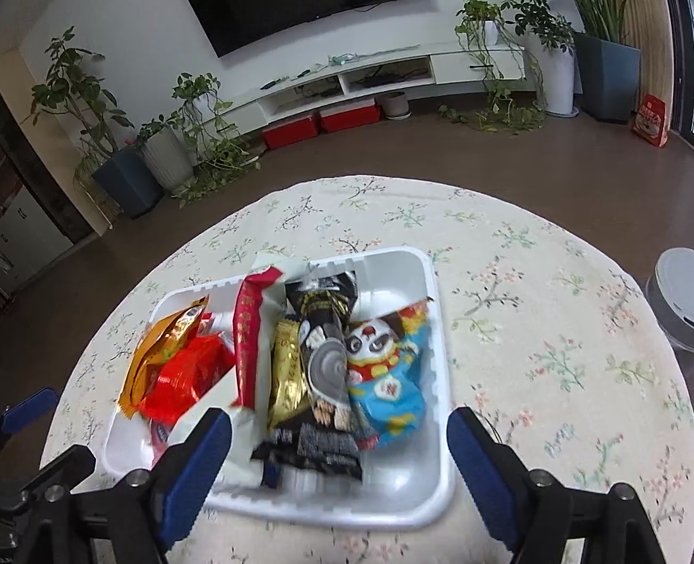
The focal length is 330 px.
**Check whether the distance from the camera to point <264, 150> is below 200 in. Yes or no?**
yes

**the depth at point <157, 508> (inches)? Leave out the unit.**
2.1

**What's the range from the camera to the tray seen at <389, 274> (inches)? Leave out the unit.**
10.0

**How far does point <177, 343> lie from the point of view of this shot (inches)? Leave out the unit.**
8.6

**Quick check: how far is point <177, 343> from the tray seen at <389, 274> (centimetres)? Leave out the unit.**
17.1

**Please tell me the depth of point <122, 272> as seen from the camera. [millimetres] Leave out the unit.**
1576

